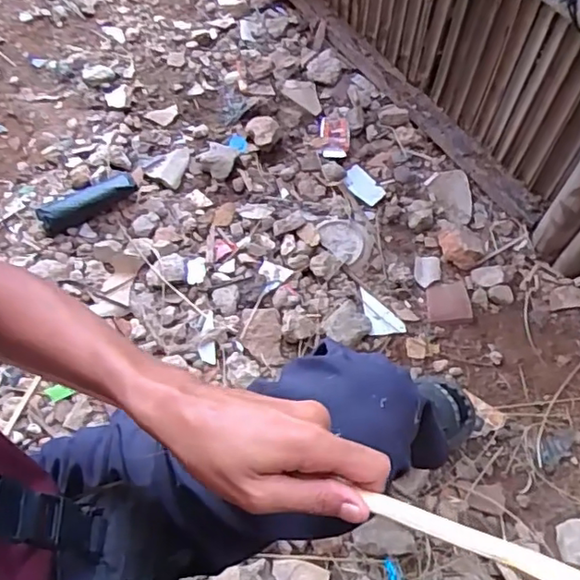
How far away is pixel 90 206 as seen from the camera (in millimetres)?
1285

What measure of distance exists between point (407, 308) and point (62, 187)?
0.81m

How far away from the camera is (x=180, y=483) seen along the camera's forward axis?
0.51 meters

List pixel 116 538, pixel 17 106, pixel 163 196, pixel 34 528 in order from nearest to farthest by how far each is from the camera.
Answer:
pixel 34 528 → pixel 116 538 → pixel 163 196 → pixel 17 106

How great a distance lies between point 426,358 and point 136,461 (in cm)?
71.2

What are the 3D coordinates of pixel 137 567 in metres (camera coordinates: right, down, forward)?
(-0.116, 0.210, 0.450)

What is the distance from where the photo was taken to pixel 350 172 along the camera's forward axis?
1.36m

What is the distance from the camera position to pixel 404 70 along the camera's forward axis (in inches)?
59.69

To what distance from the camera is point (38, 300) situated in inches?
18.48

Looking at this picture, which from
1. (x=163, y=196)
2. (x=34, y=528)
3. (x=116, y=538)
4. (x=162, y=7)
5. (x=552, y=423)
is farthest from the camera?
(x=162, y=7)

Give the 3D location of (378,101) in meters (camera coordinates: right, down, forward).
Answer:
(0.217, -0.466, 1.465)

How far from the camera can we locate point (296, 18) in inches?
65.76

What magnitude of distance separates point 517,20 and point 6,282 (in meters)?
1.03

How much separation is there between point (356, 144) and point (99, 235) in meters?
0.63

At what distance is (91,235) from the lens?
1.28m

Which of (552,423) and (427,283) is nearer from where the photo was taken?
(552,423)

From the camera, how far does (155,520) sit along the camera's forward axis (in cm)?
47.1

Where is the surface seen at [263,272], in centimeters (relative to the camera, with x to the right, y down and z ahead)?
(-5.4, -3.5, 122.6)

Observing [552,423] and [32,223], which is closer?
[552,423]

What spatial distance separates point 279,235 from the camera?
1.26 meters

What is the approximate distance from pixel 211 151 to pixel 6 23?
2.774ft

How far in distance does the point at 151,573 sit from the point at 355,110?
123.4cm

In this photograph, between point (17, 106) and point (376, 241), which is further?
point (17, 106)
